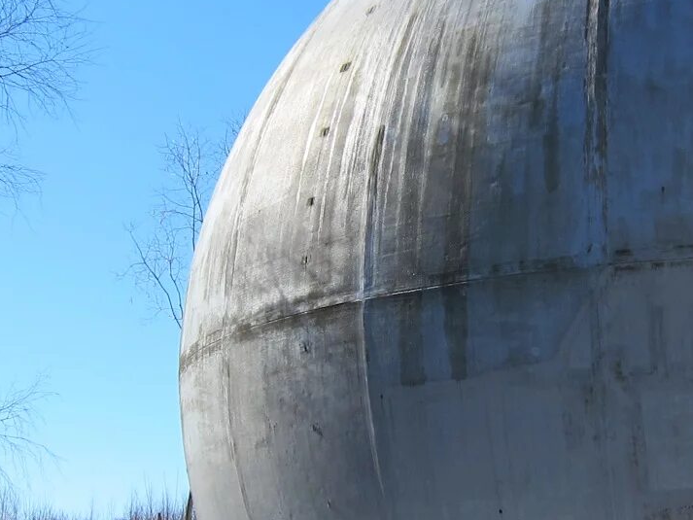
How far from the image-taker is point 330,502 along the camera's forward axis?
454 inches

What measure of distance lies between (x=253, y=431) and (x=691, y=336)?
4042 millimetres

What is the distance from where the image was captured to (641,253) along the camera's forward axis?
10.3m

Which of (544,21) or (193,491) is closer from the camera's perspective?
(544,21)

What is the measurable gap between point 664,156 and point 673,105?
0.42m

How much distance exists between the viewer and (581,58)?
11159 mm

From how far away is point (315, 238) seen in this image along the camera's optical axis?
12.1 metres

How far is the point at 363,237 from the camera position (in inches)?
458

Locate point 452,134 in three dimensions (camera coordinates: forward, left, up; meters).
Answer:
(11.44, -0.82, 0.96)

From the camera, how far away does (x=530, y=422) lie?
1042cm

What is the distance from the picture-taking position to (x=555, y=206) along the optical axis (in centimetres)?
1068

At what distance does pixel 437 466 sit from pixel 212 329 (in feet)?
10.7

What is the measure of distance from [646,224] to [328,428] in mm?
2989

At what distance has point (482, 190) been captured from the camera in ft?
36.3

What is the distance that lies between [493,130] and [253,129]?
343 centimetres

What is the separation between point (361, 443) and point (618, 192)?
2.72 meters

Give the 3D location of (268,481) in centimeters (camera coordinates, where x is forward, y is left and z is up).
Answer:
(1222, 63, -181)

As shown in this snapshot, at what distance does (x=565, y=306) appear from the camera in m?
10.4

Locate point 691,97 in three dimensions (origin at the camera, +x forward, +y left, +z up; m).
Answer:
(10.66, -2.51, 1.18)

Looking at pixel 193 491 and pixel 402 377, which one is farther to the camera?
pixel 193 491

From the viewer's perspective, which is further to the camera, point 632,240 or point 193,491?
point 193,491
